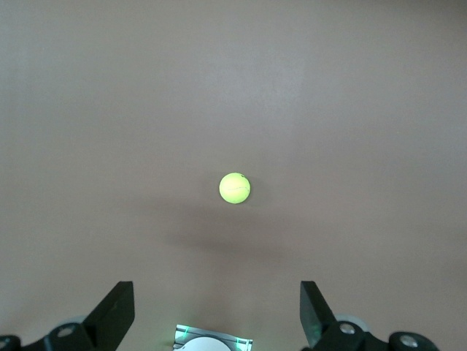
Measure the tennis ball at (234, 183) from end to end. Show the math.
Actual size ≈ 6.5 cm
Edge pixels: (234, 172), (234, 203)
Apparent size = 203 - 172 = 31 px
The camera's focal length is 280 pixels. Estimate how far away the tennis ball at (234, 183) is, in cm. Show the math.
Distance = focal length · actual size / apparent size = 280 · 6.5 / 31 = 58.7 cm
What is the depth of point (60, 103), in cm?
63.4
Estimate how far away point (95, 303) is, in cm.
70.8
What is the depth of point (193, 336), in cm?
70.7
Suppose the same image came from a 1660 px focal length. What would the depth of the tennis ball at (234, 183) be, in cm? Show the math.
Distance = focal length · actual size / apparent size = 1660 · 6.5 / 31 = 348.1 cm
